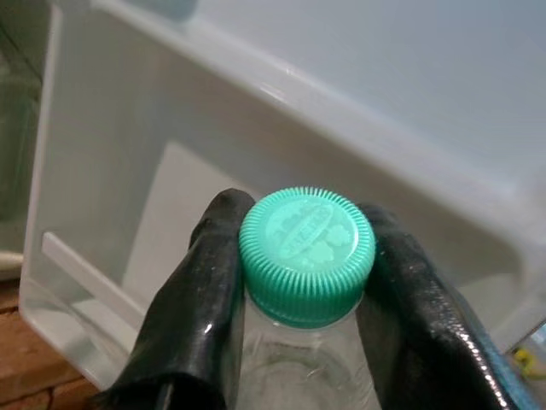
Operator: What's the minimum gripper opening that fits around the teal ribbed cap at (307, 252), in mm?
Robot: 28
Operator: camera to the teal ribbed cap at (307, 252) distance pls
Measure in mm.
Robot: 72
